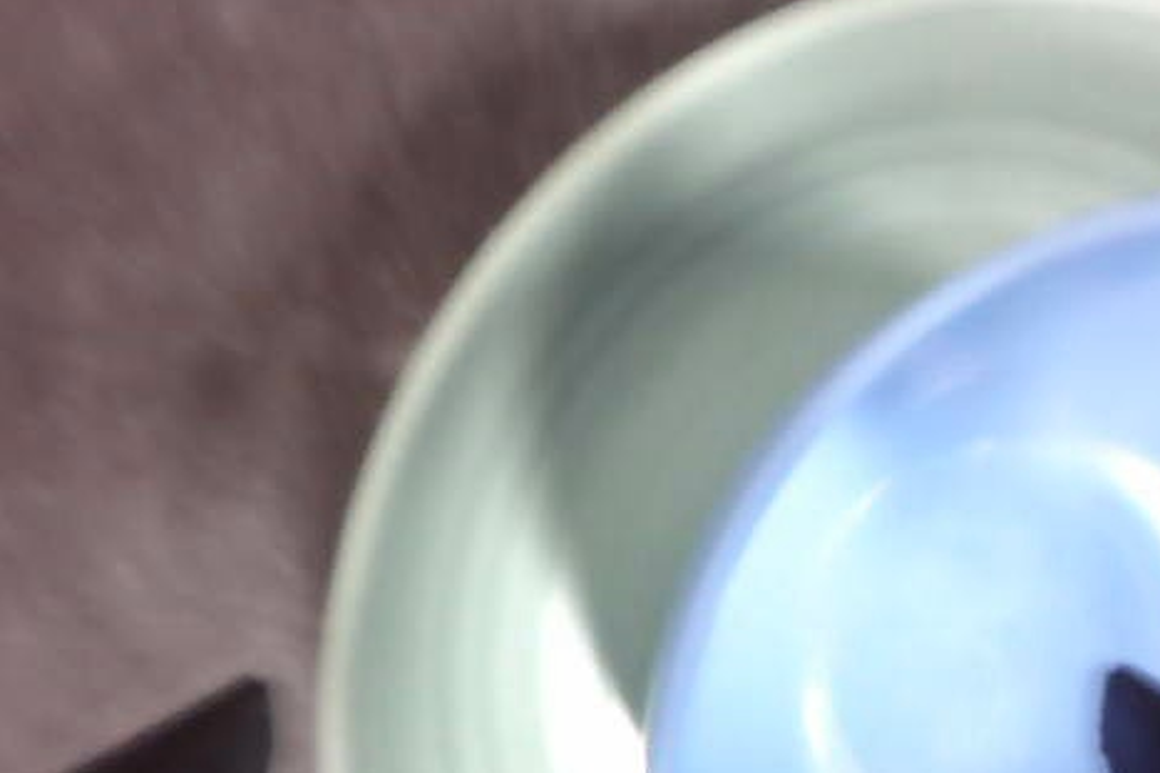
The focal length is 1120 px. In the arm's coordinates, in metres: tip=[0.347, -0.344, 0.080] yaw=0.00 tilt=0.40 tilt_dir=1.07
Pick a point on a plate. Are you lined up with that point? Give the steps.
Plate: at (522, 456)
Spot straight below the gripper: (694, 695)
Error right in the image ~ -0.017 m
Error up in the image ~ 0.026 m
Image right, in the arm's axes = (cos(yaw), sin(yaw)) = (cos(0.00), sin(0.00)) = (1.000, 0.000)
Image up, in the arm's axes = (-sin(yaw), cos(yaw)) = (0.000, 1.000)
Move = error right * image right + error up * image up = -0.017 * (1.000, 0.000) + 0.026 * (0.000, 1.000) = (-0.017, 0.026) m
Target = tip + move = (0.347, -0.344) + (-0.017, 0.026) = (0.330, -0.318) m
Length of the move = sqrt((-0.017)**2 + 0.026**2) = 0.031 m
Lined up (within 0.02 m)? 0.031 >= 0.02, so no
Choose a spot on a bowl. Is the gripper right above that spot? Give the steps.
Bowl: at (1046, 580)
Spot straight below the gripper: (694, 695)
Error right in the image ~ 0.068 m
Error up in the image ~ 0.004 m
Image right, in the arm's axes = (cos(yaw), sin(yaw)) = (cos(0.00), sin(0.00)) = (1.000, 0.000)
Image up, in the arm's axes = (-sin(yaw), cos(yaw)) = (0.000, 1.000)
Move = error right * image right + error up * image up = 0.068 * (1.000, 0.000) + 0.004 * (0.000, 1.000) = (0.068, 0.004) m
Target = tip + move = (0.347, -0.344) + (0.068, 0.004) = (0.415, -0.340) m
Length of the move = sqrt(0.068**2 + 0.004**2) = 0.068 m
Lined up (within 0.02 m)? 0.068 >= 0.02, so no
